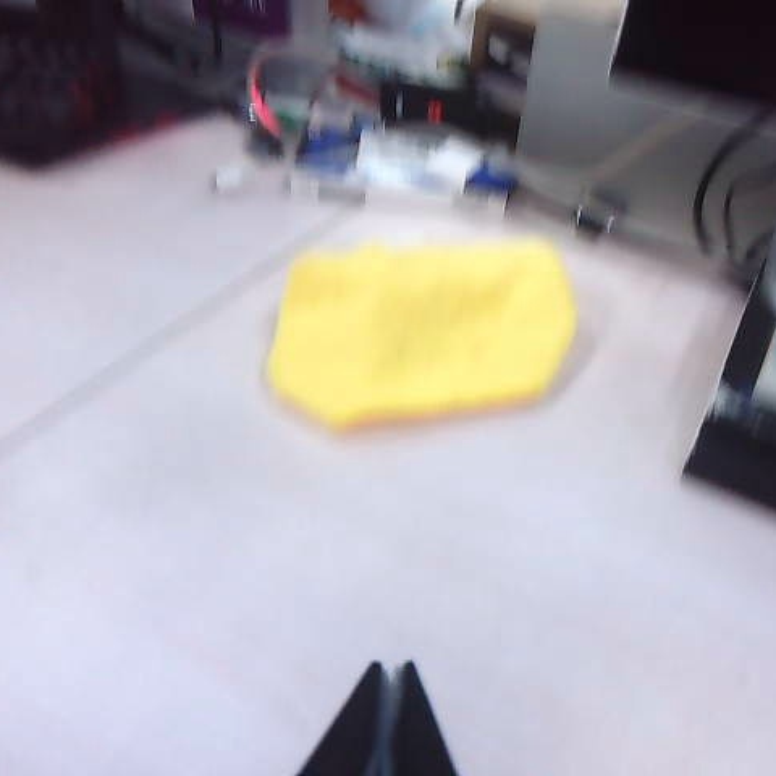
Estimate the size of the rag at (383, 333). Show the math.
Physical size ≈ 20.5 cm
Edges: (270, 348), (576, 309)
Size in the image = sqrt((576 - 270)^2 + (348 - 309)^2) = 308 px
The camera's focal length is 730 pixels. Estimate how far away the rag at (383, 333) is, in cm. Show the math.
Distance from the camera = focal length * physical size / size in the image = 730 * 20.5 / 308 = 48.6 cm
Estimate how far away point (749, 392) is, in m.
0.417
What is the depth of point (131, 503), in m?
0.368
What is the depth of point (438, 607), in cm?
34.4
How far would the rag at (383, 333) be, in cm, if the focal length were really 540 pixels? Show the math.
Distance from the camera = focal length * physical size / size in the image = 540 * 20.5 / 308 = 35.9 cm
